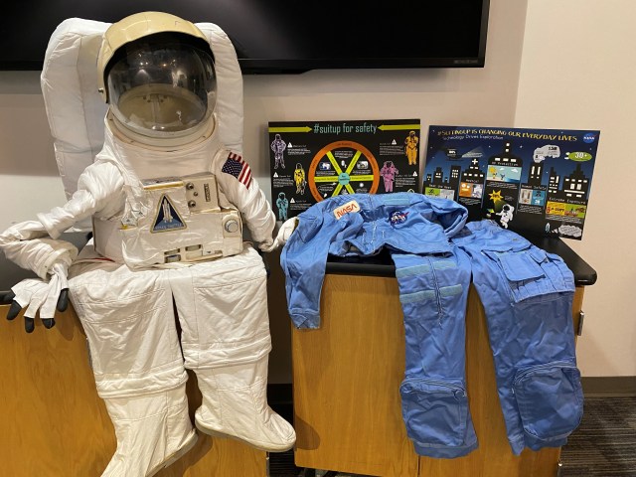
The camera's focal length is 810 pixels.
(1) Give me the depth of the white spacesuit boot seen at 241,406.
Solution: around 2.35 meters
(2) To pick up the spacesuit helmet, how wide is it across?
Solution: around 0.32 meters
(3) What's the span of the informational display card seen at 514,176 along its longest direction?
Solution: around 0.54 meters
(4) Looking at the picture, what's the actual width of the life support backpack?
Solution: around 0.59 meters
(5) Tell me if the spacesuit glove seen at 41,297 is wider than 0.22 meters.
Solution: no
